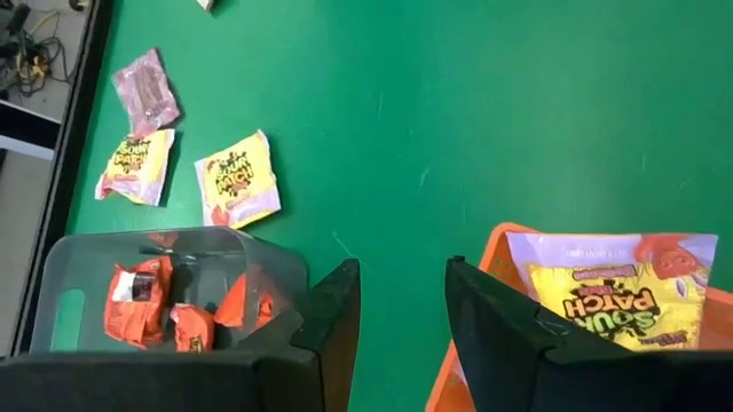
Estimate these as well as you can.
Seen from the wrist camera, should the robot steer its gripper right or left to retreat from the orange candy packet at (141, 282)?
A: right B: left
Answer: A
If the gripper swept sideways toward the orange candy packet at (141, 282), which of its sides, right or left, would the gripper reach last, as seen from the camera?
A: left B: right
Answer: A
